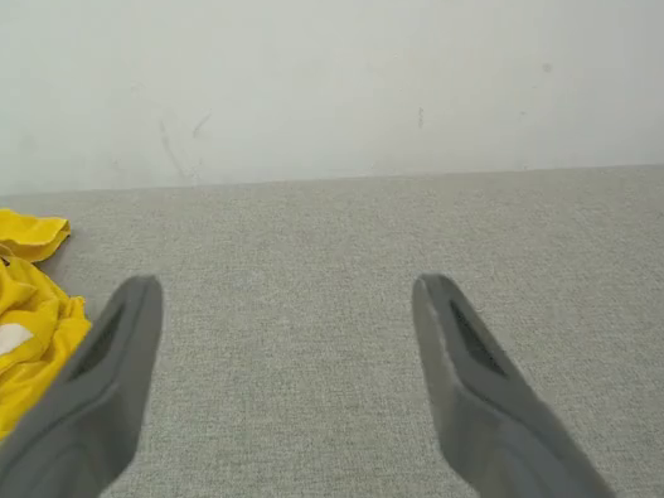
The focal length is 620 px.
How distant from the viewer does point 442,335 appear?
89mm

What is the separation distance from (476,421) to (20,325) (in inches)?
10.82

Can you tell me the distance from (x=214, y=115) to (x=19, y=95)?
0.193 metres

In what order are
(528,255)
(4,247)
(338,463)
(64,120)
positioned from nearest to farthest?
(338,463) < (4,247) < (528,255) < (64,120)

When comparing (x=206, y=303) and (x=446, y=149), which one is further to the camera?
(x=446, y=149)

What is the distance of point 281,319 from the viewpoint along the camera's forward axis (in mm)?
339

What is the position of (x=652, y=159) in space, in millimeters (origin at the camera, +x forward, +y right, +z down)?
(678, 346, -97)

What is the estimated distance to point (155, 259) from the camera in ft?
1.300

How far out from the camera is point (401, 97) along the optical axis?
62.1cm

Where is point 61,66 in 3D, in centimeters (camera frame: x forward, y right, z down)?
(57.9, -26.3, -17.6)

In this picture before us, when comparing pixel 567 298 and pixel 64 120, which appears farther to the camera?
pixel 64 120

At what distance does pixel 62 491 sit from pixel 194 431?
0.222 metres

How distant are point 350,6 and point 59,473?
558 millimetres

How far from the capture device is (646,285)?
1.173 feet

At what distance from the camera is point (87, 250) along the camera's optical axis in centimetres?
41.2

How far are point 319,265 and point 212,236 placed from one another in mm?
84

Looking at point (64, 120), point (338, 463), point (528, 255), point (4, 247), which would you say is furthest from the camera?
point (64, 120)

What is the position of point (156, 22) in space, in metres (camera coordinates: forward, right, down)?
(0.562, -0.164, -0.212)

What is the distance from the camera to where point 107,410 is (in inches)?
3.03

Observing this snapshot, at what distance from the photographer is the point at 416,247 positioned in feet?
1.305

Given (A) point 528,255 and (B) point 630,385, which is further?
(A) point 528,255

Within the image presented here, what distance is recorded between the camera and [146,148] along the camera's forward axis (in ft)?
2.088
